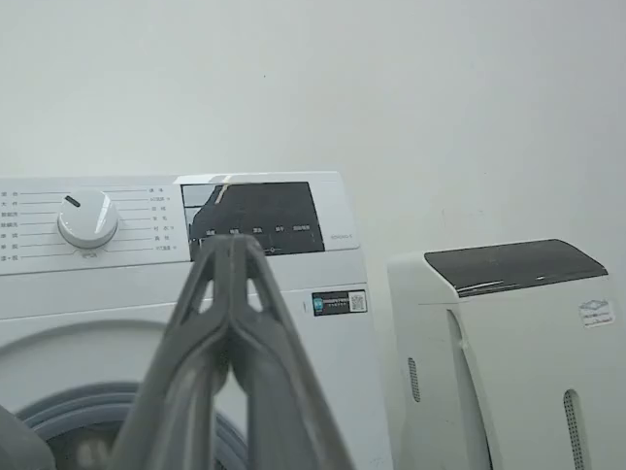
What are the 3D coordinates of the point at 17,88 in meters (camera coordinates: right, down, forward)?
(-0.539, -0.268, 0.788)

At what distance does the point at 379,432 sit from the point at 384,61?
33.28 inches

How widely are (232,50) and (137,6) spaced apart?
20.8 cm

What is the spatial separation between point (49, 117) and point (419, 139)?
792 mm

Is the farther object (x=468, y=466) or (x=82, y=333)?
(x=468, y=466)

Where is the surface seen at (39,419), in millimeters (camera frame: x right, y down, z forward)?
(-245, 167, 395)

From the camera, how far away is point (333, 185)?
578 mm

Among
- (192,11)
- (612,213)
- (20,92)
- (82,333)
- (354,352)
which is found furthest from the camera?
(612,213)

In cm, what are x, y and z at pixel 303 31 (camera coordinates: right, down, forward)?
(-2.3, -44.3, 103.1)

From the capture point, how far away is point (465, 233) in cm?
115.6

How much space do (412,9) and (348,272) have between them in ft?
2.791

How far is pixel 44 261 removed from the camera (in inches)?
16.59

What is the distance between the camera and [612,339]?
2.996ft

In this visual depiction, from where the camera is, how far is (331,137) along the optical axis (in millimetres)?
1039

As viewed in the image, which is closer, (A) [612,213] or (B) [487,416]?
(B) [487,416]

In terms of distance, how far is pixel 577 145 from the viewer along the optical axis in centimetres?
131.1

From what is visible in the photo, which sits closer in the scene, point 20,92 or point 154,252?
point 154,252

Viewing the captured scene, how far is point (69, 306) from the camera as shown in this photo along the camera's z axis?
0.409 meters

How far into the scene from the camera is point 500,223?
1.197 meters

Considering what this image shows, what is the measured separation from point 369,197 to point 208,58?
0.452 meters

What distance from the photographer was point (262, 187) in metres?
0.538

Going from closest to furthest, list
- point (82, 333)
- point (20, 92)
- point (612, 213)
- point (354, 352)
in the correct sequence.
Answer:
point (82, 333) → point (354, 352) → point (20, 92) → point (612, 213)

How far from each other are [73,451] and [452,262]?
2.183 ft
